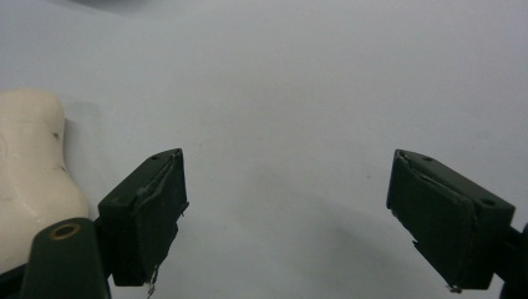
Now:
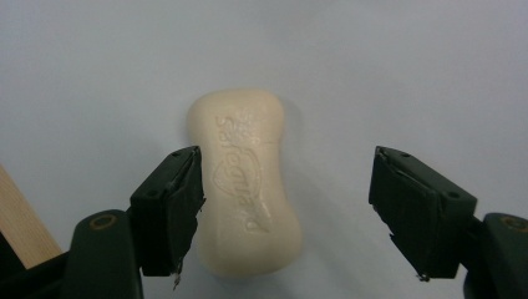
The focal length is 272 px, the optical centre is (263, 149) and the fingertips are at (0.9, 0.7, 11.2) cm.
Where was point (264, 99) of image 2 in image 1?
[25, 90]
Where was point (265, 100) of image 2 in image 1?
[26, 90]
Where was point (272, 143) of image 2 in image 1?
[30, 123]
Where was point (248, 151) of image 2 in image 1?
out of view
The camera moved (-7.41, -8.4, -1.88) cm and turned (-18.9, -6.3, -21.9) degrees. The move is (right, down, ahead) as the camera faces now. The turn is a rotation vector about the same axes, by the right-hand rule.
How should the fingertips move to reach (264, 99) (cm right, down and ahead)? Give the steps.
Match in image 1: (25, 90)
Lens distortion: small
Corrected for the turn = (25, 90) rotated by (18.9, 6.3, 21.9) degrees = (93, -97)
Disparity in y = -97 - 99 = -196 px
Pixels from centre = -97 - 149 = -246 px
Depth = (focal length * move down - pixels from centre * move ahead) / disparity = (272 * (-8.4) - (-246) * (-1.88)) / (-196) = (-2284.8 - 462.48) / (-196) = -2747.28 / (-196) = 14.0 cm
Right of the camera = (x - centre x) * depth / focal length = (264 - 263) * 14.0 / 272 = 0.1 cm
Down from the camera = (y - centre y) * depth / focal length = (99 - 149) * 14.0 / 272 = -2.6 cm
Offset = (right, down, depth) - fingertips = (0.1, -2.6, 14.0) - (0.9, 0.7, 11.2) = (-0.8, -3.3, 2.8) cm
Is that point where the fingertips would close? no
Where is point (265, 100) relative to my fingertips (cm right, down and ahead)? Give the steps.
Match in image 1: (26, 90)
Lens distortion: small
Corrected for the turn = (26, 90) rotated by (18.9, 6.3, 21.9) degrees = (94, -97)
Disparity in y = -97 - 100 = -197 px
Pixels from centre = -97 - 149 = -246 px
Depth = (focal length * move down - pixels from centre * move ahead) / disparity = (272 * (-8.4) - (-246) * (-1.88)) / (-197) = (-2284.8 - 462.48) / (-197) = -2747.28 / (-197) = 13.9 cm
Right of the camera = (x - centre x) * depth / focal length = (265 - 263) * 13.9 / 272 = 0.1 cm
Down from the camera = (y - centre y) * depth / focal length = (100 - 149) * 13.9 / 272 = -2.5 cm
Offset = (right, down, depth) - fingertips = (0.1, -2.5, 13.9) - (0.9, 0.7, 11.2) = (-0.8, -3.2, 2.7) cm
Is that point where the fingertips would close? no
